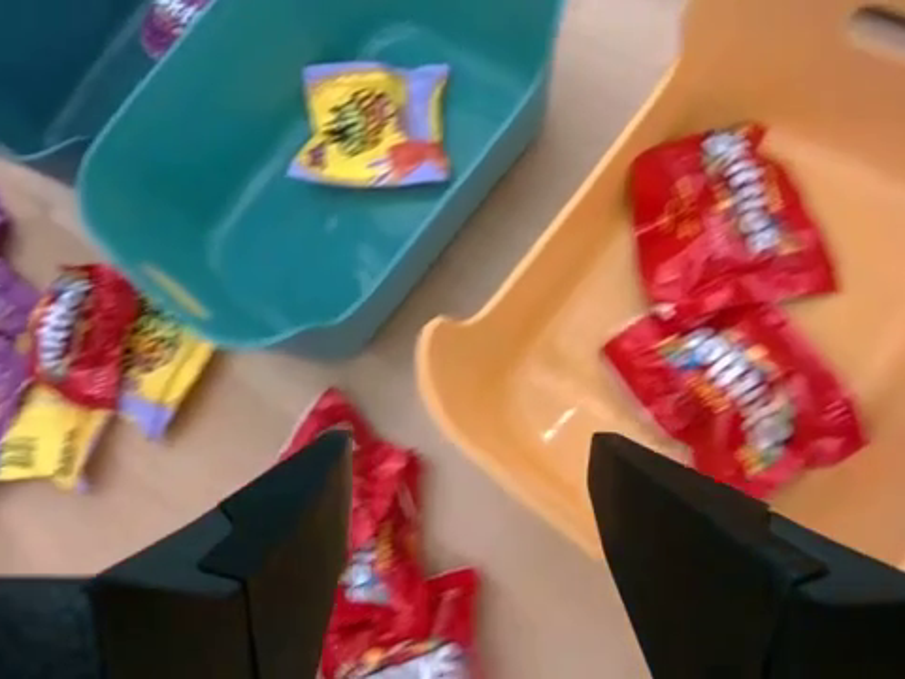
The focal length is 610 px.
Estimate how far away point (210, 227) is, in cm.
32.6
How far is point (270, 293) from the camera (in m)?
0.312
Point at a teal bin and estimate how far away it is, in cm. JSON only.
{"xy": [281, 261], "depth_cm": 31.6}
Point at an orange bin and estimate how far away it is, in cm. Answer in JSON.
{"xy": [888, 119], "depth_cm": 22.6}
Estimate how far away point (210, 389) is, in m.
0.311
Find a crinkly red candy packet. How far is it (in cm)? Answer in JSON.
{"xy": [381, 604], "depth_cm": 24.2}
